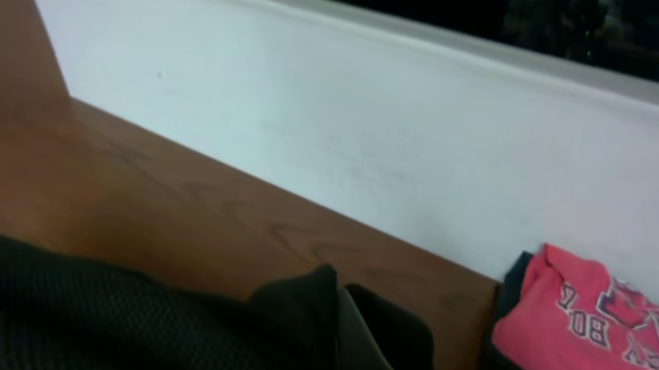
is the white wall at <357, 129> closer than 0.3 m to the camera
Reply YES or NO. NO
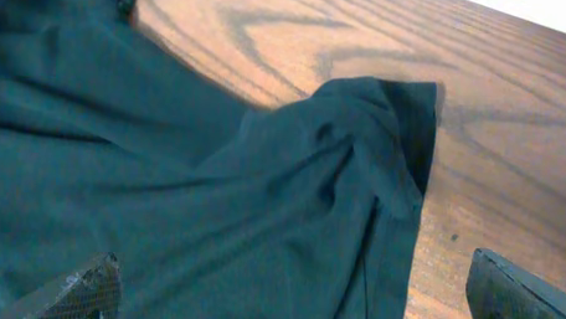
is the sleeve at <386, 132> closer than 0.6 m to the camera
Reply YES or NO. YES
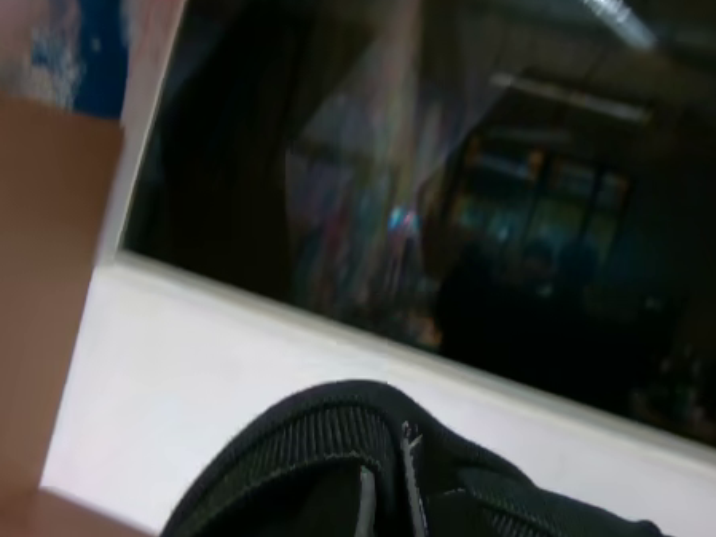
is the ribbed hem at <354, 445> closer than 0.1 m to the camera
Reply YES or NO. YES
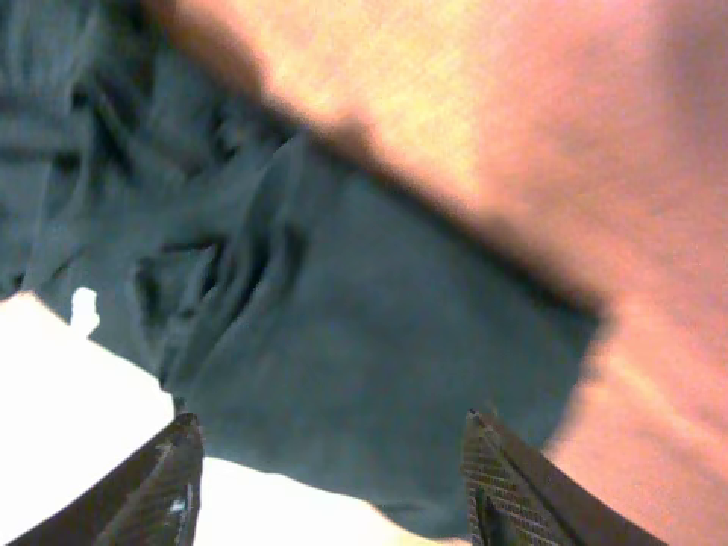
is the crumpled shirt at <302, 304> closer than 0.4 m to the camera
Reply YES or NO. YES
